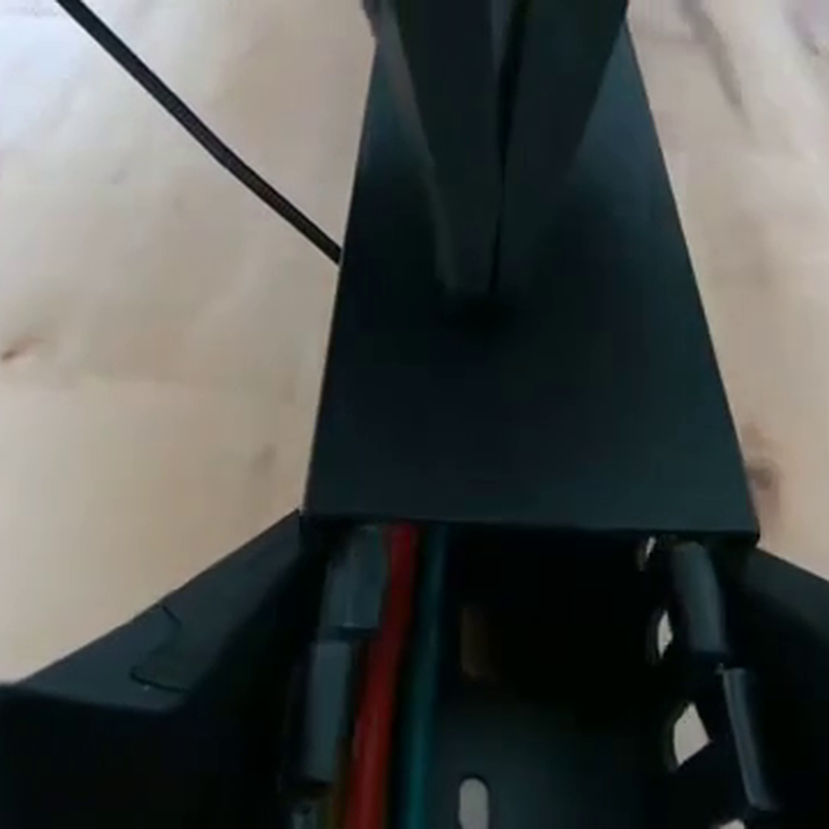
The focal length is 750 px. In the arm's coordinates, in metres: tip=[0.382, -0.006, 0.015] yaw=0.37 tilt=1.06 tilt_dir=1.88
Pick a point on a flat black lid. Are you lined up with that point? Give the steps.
Flat black lid: at (519, 367)
Where the gripper would land if lowered vertically: (503, 550)
Offset right in the picture ~ -0.002 m
Offset up in the picture ~ 0.012 m
Picture right, in the arm's axes = (cos(yaw), sin(yaw)) = (cos(0.37), sin(0.37)) = (0.932, 0.362)
Picture up, in the arm's axes = (-sin(yaw), cos(yaw)) = (-0.362, 0.932)
Move = offset right * picture right + offset up * picture up = -0.002 * (0.932, 0.362) + 0.012 * (-0.362, 0.932) = (-0.006, 0.010) m
Target = tip + move = (0.382, -0.006) + (-0.006, 0.010) = (0.376, 0.004) m
Length of the move = sqrt((-0.006)**2 + 0.010**2) = 0.012 m
Lined up (within 0.02 m)? 0.012 < 0.02, so yes
